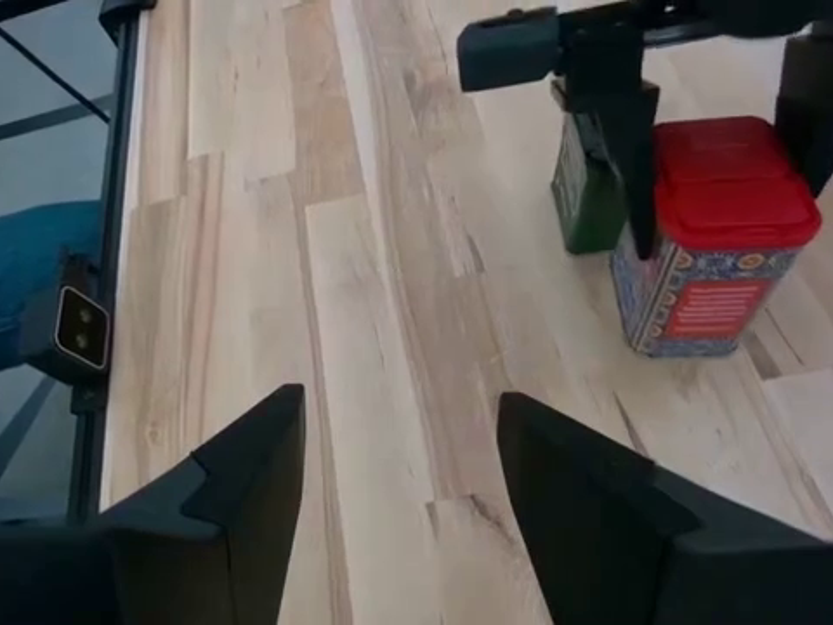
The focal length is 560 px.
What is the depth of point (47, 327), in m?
0.321
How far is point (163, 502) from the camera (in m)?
0.062
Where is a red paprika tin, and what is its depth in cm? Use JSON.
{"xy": [738, 217], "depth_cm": 19.1}
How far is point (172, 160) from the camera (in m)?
0.440
